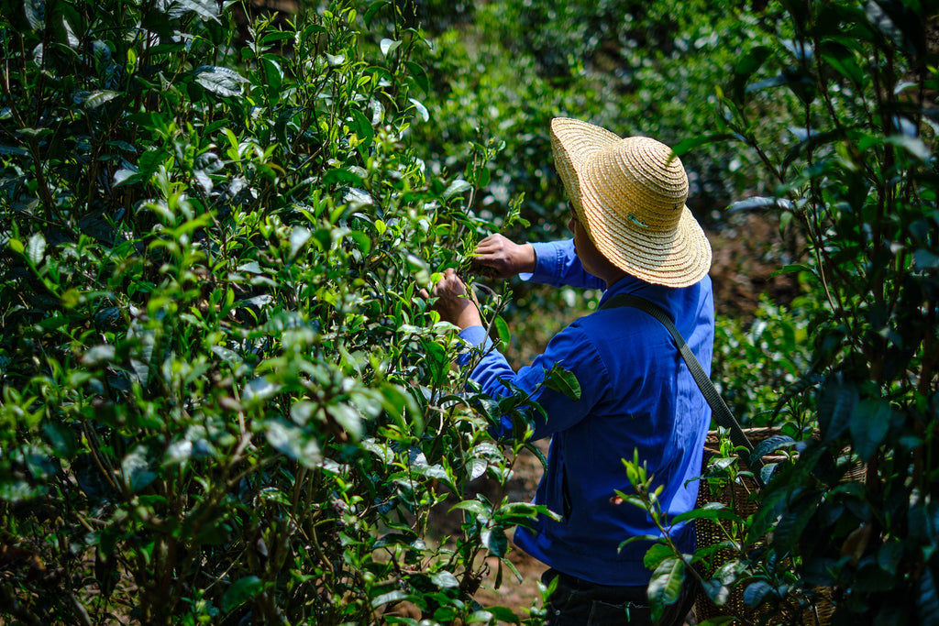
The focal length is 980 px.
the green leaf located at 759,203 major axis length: 0.09 metres
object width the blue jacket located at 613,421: 0.43 metres
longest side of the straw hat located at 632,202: 0.42 metres
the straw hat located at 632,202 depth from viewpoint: 1.89 metres
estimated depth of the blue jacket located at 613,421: 1.85 metres
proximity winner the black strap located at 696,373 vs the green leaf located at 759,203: the green leaf
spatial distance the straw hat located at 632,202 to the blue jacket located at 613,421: 0.42 metres
